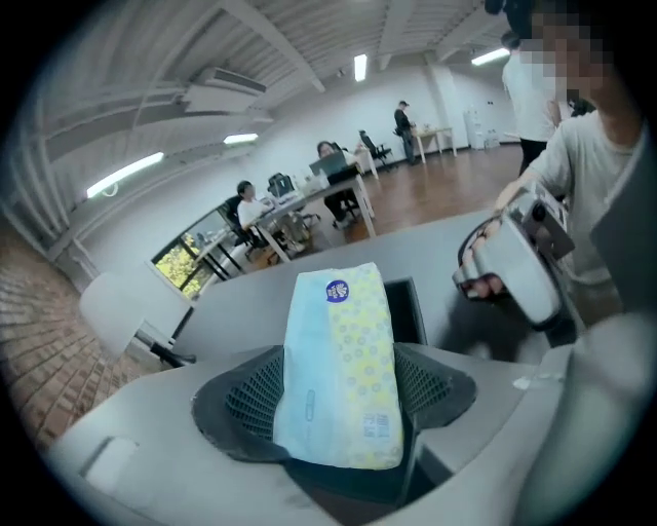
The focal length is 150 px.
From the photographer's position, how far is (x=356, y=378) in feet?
0.31

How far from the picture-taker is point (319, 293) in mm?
130

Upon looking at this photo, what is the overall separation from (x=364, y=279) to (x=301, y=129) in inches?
181.40

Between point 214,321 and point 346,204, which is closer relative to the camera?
point 214,321

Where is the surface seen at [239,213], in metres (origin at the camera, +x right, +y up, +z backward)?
(-1.159, 0.650, -1.758)

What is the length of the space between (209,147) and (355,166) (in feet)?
12.04

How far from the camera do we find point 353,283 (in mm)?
131

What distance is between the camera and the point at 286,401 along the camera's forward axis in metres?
0.09

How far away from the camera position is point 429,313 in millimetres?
222

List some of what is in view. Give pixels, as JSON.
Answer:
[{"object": "box", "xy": [408, 309]}]

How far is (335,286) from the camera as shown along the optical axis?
0.432ft

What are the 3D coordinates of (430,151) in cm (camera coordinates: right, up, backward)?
(253.8, 286.2, -301.0)

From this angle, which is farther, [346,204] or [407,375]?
[346,204]

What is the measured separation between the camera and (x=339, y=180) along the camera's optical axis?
4.419ft

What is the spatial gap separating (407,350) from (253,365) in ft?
0.32

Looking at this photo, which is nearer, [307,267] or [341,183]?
[307,267]

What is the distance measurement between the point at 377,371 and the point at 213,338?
58.4 centimetres

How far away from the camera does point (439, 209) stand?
1614 mm
